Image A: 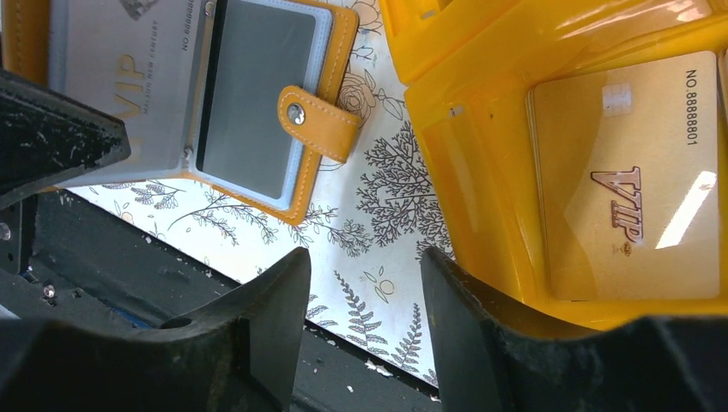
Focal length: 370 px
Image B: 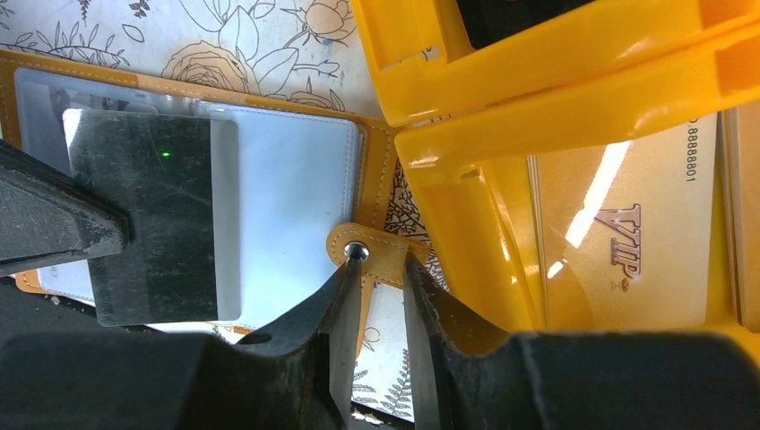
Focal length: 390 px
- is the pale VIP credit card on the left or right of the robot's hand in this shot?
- Right.
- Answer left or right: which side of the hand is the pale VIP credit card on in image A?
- Right.
